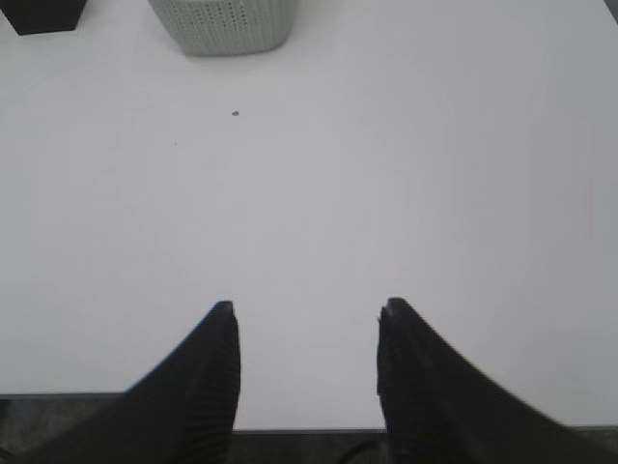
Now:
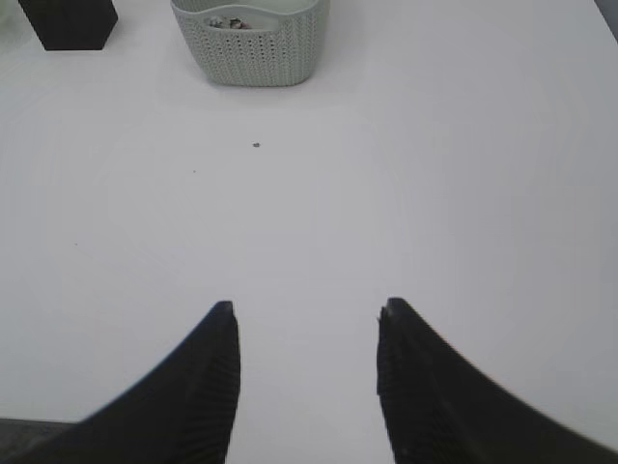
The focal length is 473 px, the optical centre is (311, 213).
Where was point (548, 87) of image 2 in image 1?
[525, 32]
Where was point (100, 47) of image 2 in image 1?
[73, 28]
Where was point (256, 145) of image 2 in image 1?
[235, 115]
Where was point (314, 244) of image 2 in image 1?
[298, 208]
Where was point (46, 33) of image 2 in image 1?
[19, 19]
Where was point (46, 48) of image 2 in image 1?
[19, 33]
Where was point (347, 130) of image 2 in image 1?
[325, 93]
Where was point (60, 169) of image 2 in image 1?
[44, 154]
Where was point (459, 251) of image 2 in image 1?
[440, 204]
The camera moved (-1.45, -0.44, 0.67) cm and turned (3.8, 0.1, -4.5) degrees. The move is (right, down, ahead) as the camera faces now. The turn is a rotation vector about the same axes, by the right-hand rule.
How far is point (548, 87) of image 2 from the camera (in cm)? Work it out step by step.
Match in image 1: (525, 32)
Lens distortion: small
Without the rotation = (525, 32) rotated by (-3.8, -0.1, 4.5) degrees = (531, 84)
Shift in x = 531 − 548 = -17 px
Pixels from centre = 531 − 311 = 220 px
Depth = (focal length × move right − pixels from centre × move ahead) / shift = (473 × (-1.45) − 220 × 0.67) / (-17) = (-685.85 − 147.4) / (-17) = -833.25 / (-17) = 49.0 cm
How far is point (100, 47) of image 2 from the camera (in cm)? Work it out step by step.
Match in image 1: (73, 28)
Lens distortion: small
Without the rotation = (73, 28) rotated by (-3.8, -0.1, 4.5) degrees = (91, 46)
Shift in x = 91 − 100 = -9 px, too small to triangulate
Estimated depth ≈ 57.1 cm
